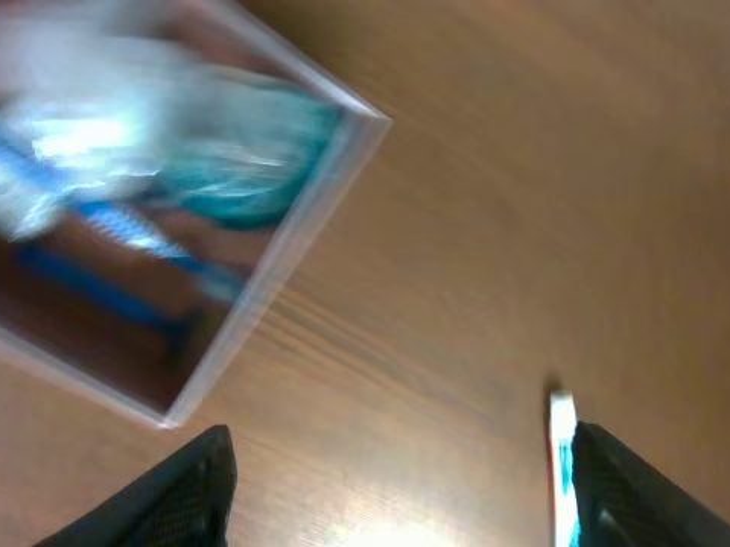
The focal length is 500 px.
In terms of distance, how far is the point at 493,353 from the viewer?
369mm

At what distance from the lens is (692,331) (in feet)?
1.286

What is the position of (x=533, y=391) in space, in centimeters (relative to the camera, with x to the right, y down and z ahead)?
(13.0, 9.1, 37.3)

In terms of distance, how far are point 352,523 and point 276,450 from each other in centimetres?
7.8

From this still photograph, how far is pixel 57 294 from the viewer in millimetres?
326

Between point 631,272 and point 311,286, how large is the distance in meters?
0.255

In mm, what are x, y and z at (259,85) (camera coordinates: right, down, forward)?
(-65, -116, 308)

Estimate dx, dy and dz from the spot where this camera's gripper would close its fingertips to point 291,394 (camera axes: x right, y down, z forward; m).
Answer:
(-0.056, 0.050, 0.254)

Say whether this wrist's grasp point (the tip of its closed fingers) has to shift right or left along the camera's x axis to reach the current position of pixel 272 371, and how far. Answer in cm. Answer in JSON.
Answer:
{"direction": "left", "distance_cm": 6.8}

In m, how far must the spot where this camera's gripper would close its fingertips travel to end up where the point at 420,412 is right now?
0.278

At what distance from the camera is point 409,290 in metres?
0.359

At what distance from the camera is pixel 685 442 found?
0.393 metres

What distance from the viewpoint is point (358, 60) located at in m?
0.351

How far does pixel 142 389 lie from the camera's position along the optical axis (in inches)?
12.81

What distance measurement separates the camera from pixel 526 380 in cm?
37.3

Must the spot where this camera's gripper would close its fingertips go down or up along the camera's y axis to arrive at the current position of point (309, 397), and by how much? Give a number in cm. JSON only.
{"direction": "down", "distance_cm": 5.3}

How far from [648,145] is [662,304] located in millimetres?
130

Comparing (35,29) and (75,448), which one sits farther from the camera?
(75,448)

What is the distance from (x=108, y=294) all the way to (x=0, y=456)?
0.398 ft

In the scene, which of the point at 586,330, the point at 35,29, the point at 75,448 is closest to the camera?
the point at 35,29

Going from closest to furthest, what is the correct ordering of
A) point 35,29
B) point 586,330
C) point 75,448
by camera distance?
point 35,29
point 75,448
point 586,330

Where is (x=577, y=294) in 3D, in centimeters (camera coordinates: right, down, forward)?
(16.6, 1.6, 37.8)

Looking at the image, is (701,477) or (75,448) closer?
(75,448)

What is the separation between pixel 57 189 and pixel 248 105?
12.9 centimetres

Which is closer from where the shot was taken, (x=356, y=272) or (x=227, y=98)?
(x=227, y=98)

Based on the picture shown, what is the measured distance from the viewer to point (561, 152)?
0.374m

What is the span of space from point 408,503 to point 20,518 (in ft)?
0.837
